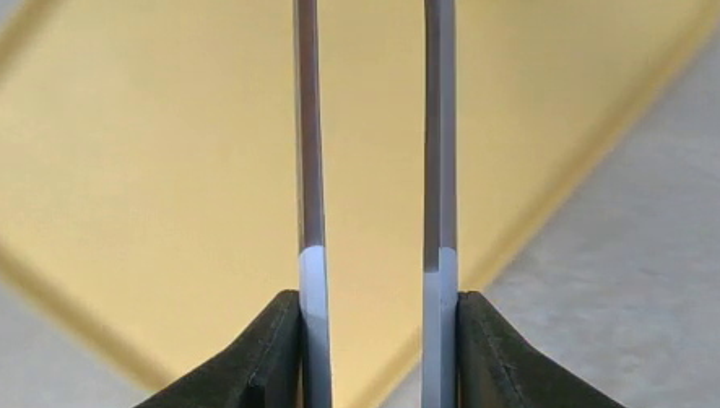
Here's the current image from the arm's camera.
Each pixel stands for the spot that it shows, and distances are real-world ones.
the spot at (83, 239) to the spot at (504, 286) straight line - 0.187 meters.
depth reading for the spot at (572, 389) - 0.091 meters.
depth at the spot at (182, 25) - 0.300 meters.
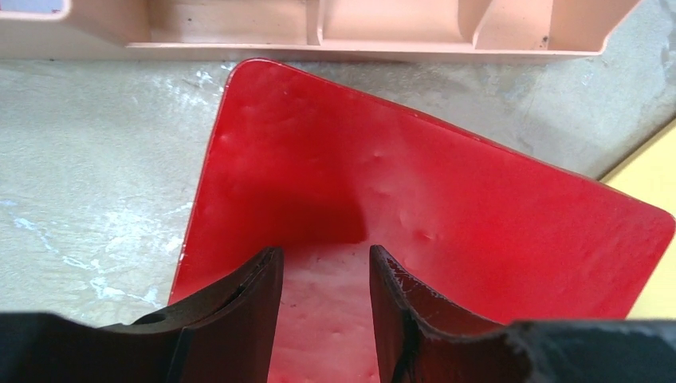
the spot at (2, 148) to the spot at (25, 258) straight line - 0.061 meters.
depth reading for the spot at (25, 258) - 0.186 meters.
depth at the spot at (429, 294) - 0.090 meters.
